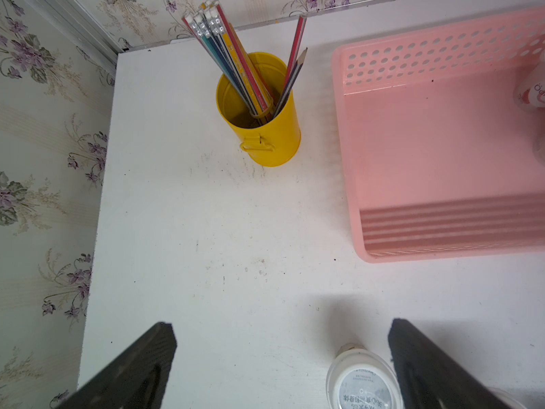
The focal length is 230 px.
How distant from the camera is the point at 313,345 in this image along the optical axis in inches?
11.79

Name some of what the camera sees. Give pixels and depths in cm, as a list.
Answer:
- yellow pencil cup (260, 117): 29.0 cm

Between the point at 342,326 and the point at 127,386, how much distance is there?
279mm

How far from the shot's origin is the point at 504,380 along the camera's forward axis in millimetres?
250

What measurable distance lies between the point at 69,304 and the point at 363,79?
1.907 ft

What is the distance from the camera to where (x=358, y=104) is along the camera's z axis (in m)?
0.345

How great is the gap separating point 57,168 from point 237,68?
0.370m

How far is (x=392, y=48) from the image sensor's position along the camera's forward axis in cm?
28.2

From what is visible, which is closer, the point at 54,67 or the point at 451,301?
the point at 451,301

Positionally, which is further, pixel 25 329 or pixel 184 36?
pixel 184 36

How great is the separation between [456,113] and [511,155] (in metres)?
0.086

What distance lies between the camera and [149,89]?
0.440 m

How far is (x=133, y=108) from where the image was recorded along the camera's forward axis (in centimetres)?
43.9

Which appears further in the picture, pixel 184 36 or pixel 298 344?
pixel 184 36

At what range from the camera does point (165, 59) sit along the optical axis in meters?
0.446

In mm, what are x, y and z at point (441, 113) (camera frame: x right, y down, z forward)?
(244, -122, 317)

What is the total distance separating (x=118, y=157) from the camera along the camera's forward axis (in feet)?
1.391

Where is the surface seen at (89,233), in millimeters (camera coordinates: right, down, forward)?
(-341, 51, 444)
